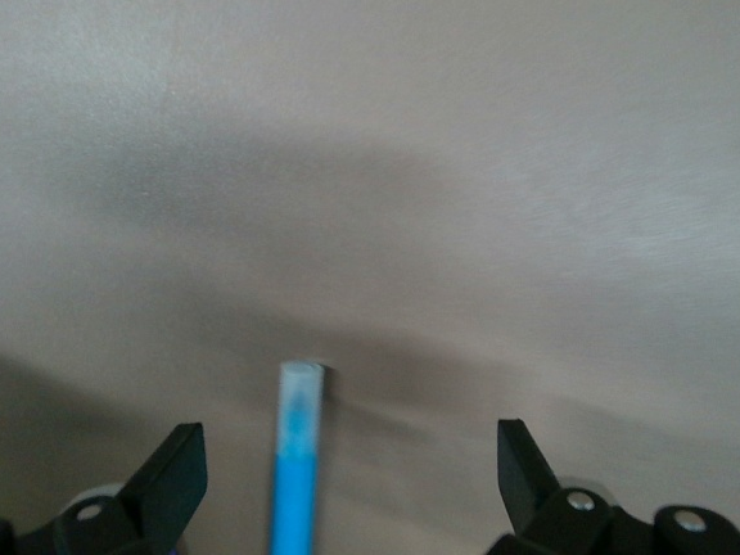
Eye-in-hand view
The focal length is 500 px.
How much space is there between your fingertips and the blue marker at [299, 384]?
0.034 m
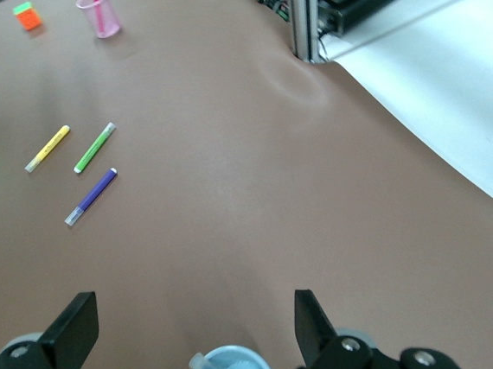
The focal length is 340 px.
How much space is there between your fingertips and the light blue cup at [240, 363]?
0.274 m
